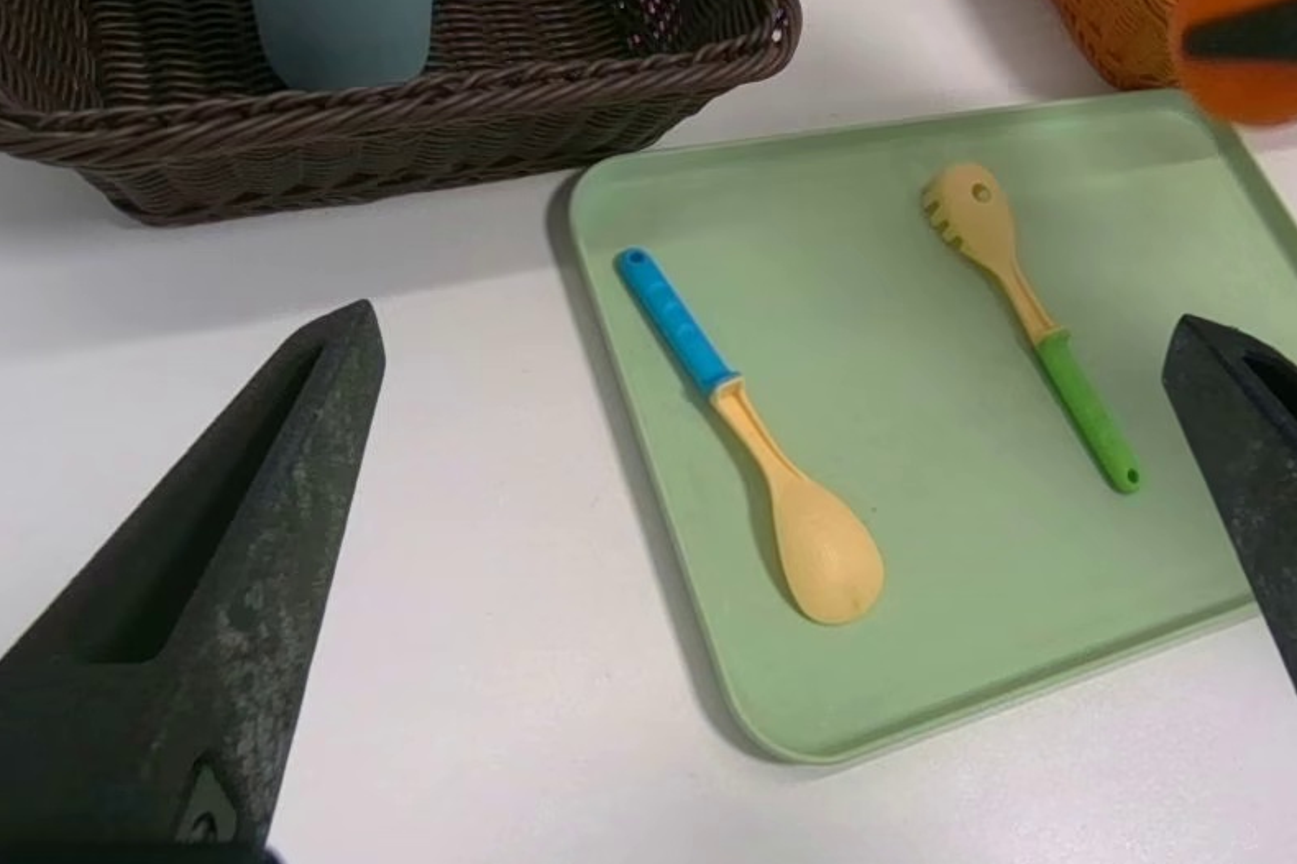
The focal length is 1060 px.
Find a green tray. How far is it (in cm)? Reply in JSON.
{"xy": [1054, 574], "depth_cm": 43.8}
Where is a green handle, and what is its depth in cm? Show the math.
Pixel: (1067, 381)
Edge pixels: (1048, 335), (1131, 492)
Size in the image = √((1131 - 1048)² + (492 - 335)²) = 178 px
Physical size ≈ 7.8 cm
Distance = focal length × physical size / size in the image = 1060 × 7.8 / 178 = 46.4 cm
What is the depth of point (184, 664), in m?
0.073
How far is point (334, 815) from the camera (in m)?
0.340
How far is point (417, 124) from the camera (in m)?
0.365
